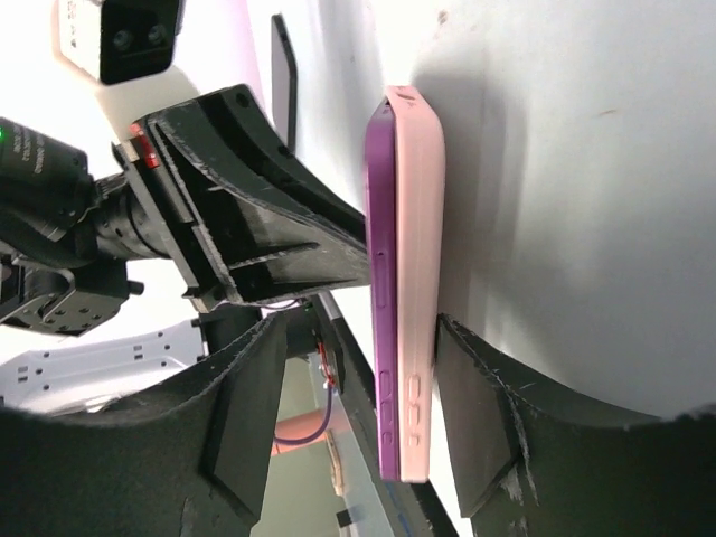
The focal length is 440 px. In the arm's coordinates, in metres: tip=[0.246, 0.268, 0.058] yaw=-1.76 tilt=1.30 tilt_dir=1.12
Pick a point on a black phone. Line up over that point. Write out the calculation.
Black phone: pixel (284, 73)
Spot straight below the gripper: (471, 297)
Gap right in the image ≈ -0.328 m
Gap up in the image ≈ 0.011 m
Image right, in the arm's axes = (cos(yaw), sin(yaw)) = (cos(-1.76), sin(-1.76)) = (-0.188, -0.982)
Image up, in the arm's axes = (-sin(yaw), cos(yaw)) = (0.982, -0.188)
Move = gap right * image right + gap up * image up = -0.328 * (-0.188, -0.982) + 0.011 * (0.982, -0.188) = (0.072, 0.320) m
New position = tip + move = (0.246, 0.268) + (0.072, 0.320) = (0.318, 0.588) m
Distance to move = sqrt(0.072^2 + 0.320^2) = 0.328 m
Already lined up (within 0.02 m)? 0.328 >= 0.02, so no
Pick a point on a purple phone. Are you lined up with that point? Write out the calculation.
Purple phone: pixel (382, 128)
Spot straight below the gripper: (471, 297)
Gap right in the image ≈ -0.008 m
Gap up in the image ≈ 0.062 m
Image right, in the arm's axes = (cos(yaw), sin(yaw)) = (cos(-1.76), sin(-1.76)) = (-0.188, -0.982)
Image up, in the arm's axes = (-sin(yaw), cos(yaw)) = (0.982, -0.188)
Move = gap right * image right + gap up * image up = -0.008 * (-0.188, -0.982) + 0.062 * (0.982, -0.188) = (0.062, -0.004) m
New position = tip + move = (0.246, 0.268) + (0.062, -0.004) = (0.308, 0.264) m
Distance to move = sqrt(0.062^2 + (-0.004)^2) = 0.062 m
Lined up (within 0.02 m)? 0.062 >= 0.02, so no
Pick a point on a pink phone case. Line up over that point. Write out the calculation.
Pink phone case: pixel (418, 129)
Spot straight below the gripper: (471, 297)
Gap right in the image ≈ 0.000 m
Gap up in the image ≈ 0.063 m
Image right, in the arm's axes = (cos(yaw), sin(yaw)) = (cos(-1.76), sin(-1.76)) = (-0.188, -0.982)
Image up, in the arm's axes = (-sin(yaw), cos(yaw)) = (0.982, -0.188)
Move = gap right * image right + gap up * image up = 0.000 * (-0.188, -0.982) + 0.063 * (0.982, -0.188) = (0.062, -0.012) m
New position = tip + move = (0.246, 0.268) + (0.062, -0.012) = (0.308, 0.256) m
Distance to move = sqrt(0.062^2 + (-0.012)^2) = 0.063 m
Already lined up (within 0.02 m)? 0.063 >= 0.02, so no
